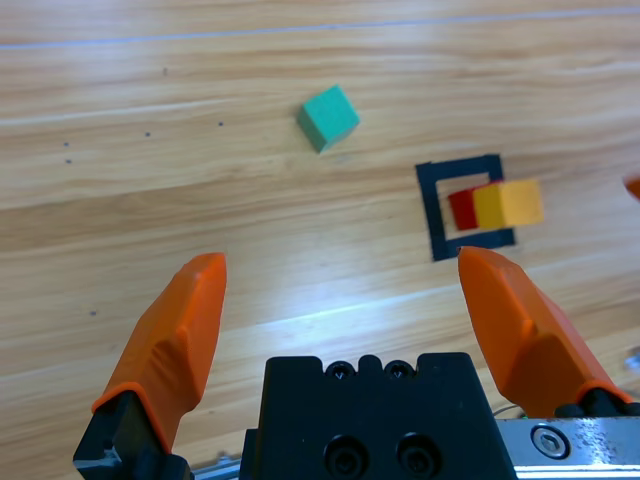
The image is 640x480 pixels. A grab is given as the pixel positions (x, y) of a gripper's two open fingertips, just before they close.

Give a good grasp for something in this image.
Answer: [[303, 89], [348, 159]]

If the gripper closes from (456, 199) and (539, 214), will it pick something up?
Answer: Yes

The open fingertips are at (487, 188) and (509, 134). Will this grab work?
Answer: No

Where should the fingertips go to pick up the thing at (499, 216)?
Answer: [[501, 169], [502, 246]]

